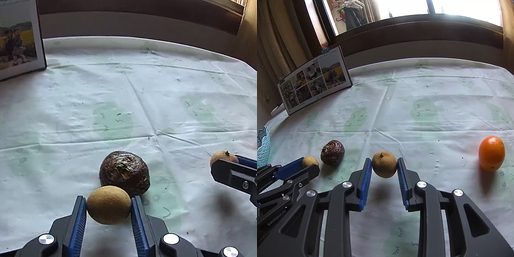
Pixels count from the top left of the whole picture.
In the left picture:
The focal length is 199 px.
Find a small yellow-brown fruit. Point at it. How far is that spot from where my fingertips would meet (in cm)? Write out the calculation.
Where the fingertips would meet: pixel (106, 204), depth ~ 13.1 cm
Small yellow-brown fruit: pixel (108, 209), depth ~ 11.3 cm
Ahead = object depth - fingertip depth = 11.3 - 13.1 = -1.8 cm
Right of the fingertips ~ 0.1 cm
Down from the fingertips ~ -0.2 cm
Distance = sqrt(ahead**2 + right**2 + down**2) = sqrt((-1.8)**2 + 0.1**2 + (-0.2)**2) = 1.8 cm
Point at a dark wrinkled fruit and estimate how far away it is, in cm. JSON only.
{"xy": [124, 173], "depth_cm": 14.1}
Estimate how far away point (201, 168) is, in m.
0.176
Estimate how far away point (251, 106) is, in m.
0.279
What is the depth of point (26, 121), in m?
0.208
